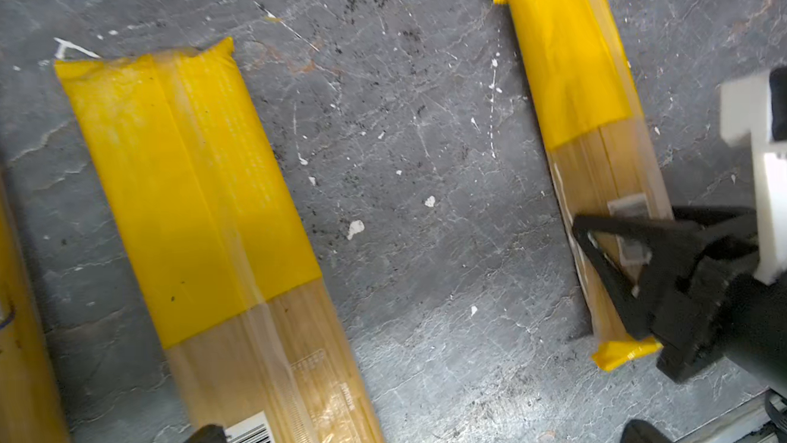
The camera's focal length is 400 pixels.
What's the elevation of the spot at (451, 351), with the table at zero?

roughly 0.000 metres

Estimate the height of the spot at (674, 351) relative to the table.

roughly 0.078 metres

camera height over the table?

roughly 0.248 metres

